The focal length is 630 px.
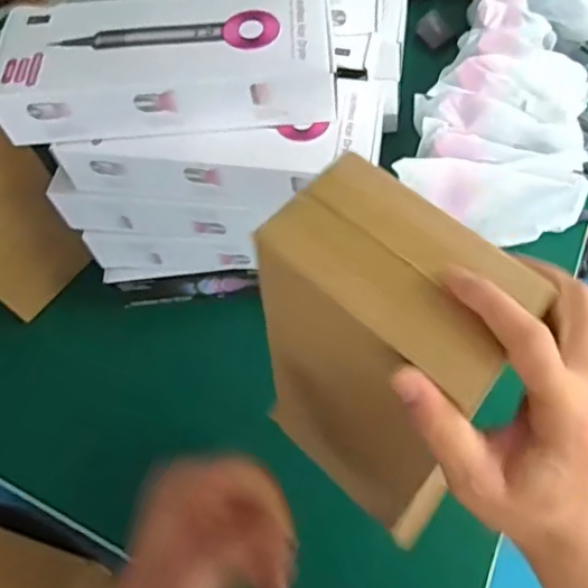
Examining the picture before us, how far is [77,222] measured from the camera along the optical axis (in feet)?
2.750

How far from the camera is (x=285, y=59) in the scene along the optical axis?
635mm

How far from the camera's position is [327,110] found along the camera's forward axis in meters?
0.679

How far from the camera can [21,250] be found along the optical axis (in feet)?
3.205

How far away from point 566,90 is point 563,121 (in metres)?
0.064

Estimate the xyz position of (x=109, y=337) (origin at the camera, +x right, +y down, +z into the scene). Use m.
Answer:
(-0.307, 0.060, 1.148)

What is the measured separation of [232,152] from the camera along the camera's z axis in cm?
70.2

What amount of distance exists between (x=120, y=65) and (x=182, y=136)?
9.6cm

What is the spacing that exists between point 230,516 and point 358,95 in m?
0.472

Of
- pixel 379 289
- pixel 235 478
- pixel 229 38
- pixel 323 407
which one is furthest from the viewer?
pixel 229 38

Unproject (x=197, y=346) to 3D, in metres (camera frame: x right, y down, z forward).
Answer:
(-0.167, 0.082, 1.204)

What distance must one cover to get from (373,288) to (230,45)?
42.0 centimetres

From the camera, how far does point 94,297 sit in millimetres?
1101

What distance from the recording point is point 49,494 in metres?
1.201

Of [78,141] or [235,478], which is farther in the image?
[78,141]

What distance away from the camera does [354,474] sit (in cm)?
60.7

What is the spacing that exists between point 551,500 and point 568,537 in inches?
1.11

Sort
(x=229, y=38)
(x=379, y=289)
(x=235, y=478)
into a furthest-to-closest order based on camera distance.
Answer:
(x=229, y=38) → (x=235, y=478) → (x=379, y=289)

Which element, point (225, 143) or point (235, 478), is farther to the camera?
point (225, 143)

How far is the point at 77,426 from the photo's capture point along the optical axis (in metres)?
1.191

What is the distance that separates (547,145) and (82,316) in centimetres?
80.7

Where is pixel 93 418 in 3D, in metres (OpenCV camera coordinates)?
(-0.337, 0.197, 1.198)
